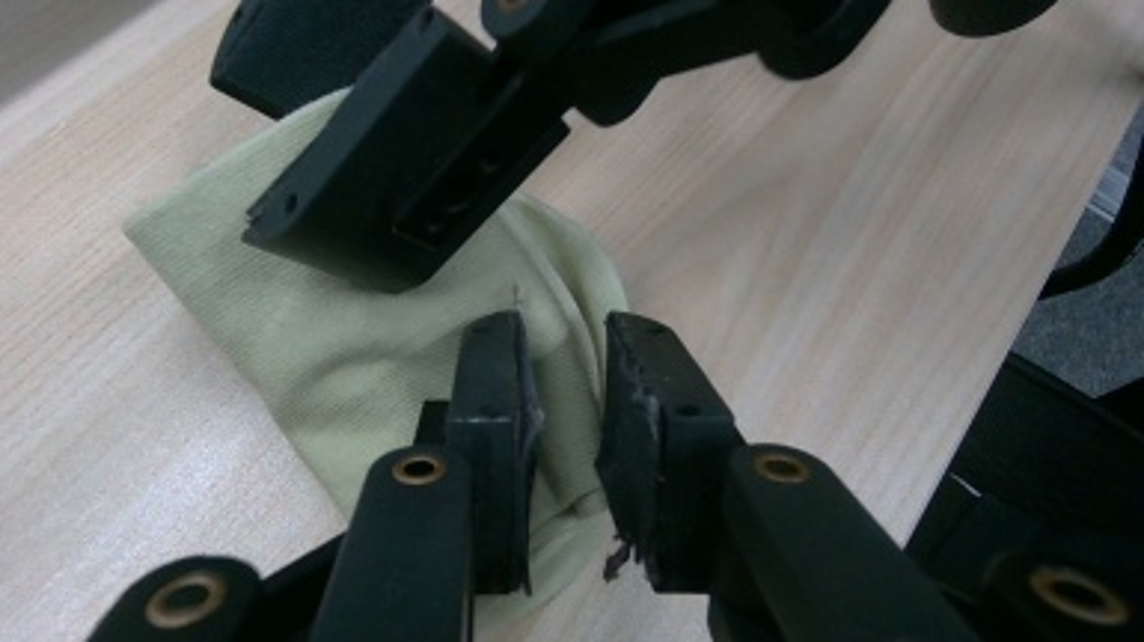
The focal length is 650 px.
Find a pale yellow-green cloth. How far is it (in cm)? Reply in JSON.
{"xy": [340, 349], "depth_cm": 9.5}
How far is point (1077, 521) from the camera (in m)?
0.294
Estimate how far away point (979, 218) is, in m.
0.161
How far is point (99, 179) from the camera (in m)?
0.137
